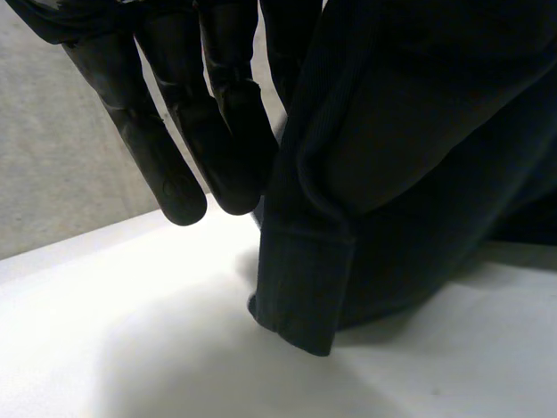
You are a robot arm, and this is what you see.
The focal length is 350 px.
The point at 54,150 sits 527 mm from the camera.
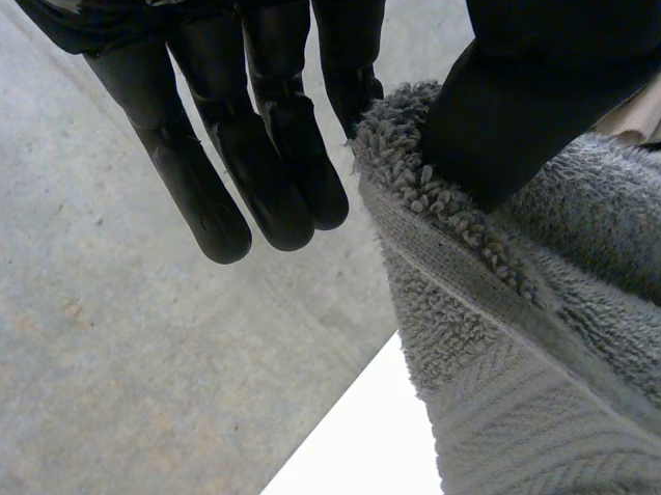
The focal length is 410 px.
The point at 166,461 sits 616 mm from the camera.
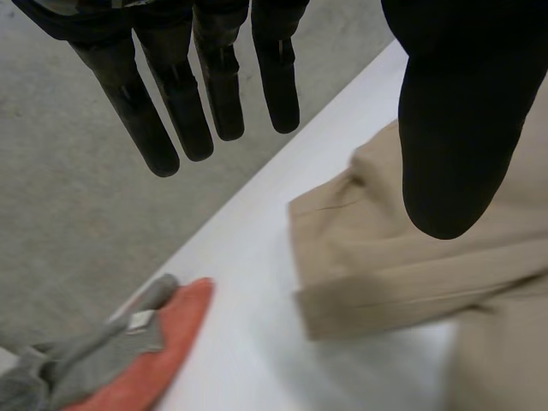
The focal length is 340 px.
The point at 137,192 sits 672 mm from the camera.
